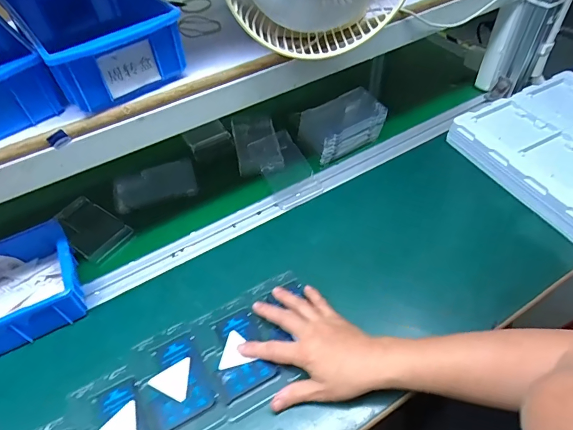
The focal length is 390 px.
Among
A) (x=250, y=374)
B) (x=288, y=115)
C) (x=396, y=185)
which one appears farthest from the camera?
(x=288, y=115)

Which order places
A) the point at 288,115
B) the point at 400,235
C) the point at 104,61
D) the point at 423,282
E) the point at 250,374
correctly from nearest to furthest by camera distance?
the point at 104,61 → the point at 250,374 → the point at 423,282 → the point at 400,235 → the point at 288,115

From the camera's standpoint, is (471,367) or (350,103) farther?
(350,103)

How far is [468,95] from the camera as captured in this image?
0.74 metres

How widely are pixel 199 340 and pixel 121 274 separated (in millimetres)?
164

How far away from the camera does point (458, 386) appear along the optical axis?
1.295 ft

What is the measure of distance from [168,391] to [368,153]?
46.6cm

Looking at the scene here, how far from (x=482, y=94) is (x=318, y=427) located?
0.63 meters

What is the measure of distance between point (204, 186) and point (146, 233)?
115mm

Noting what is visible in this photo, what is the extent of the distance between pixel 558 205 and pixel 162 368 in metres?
0.55

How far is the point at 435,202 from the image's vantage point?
0.62 m

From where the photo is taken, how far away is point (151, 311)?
496 millimetres

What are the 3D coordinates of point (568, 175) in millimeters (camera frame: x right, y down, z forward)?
(402, -56, 561)

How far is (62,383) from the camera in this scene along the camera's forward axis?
443mm

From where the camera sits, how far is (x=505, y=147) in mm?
601

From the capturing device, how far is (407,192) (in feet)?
2.09

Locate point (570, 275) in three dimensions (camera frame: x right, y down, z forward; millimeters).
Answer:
(371, 79, 514)

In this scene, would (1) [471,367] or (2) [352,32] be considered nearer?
(1) [471,367]

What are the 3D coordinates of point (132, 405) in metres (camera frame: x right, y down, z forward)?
(-0.167, 0.207, 0.428)

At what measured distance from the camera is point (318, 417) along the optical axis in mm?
421

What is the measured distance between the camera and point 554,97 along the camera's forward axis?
0.66 meters

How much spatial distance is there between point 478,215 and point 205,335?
433mm

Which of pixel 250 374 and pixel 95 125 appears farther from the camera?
pixel 250 374
